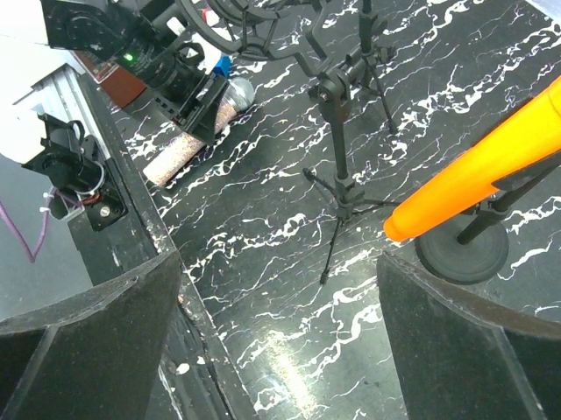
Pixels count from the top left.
Could you estimate how much farther the glittery microphone near [188, 144] is from the camera than the orange microphone near [491, 162]? Measure in cm. A rough figure will do. Digits only.
37
Estimate the distance from the camera to pixel [5, 290]. Measure in cm. A rough figure will do. Digits only.
61
Which has the lower depth value, pixel [307, 142] or pixel [135, 395]?
pixel [135, 395]
How far is the orange microphone near [491, 162] from the glittery microphone near [188, 144]? Measure in cm. A rough figure will do. Digits only.
47
how far between pixel [307, 142] and pixel [135, 395]
Measure in cm. A rough figure will do. Digits only.
50
Need to know the nearer one: pixel [266, 234] or pixel [10, 192].
pixel [266, 234]
Based on this photo, what's the distance between pixel [5, 116] and pixel [5, 290]? Measure in cm. A rough figure will do. Digits only.
33
Pixel [8, 123] is how far from the camera? Measure in cm. A rough figure will do. Digits only.
45
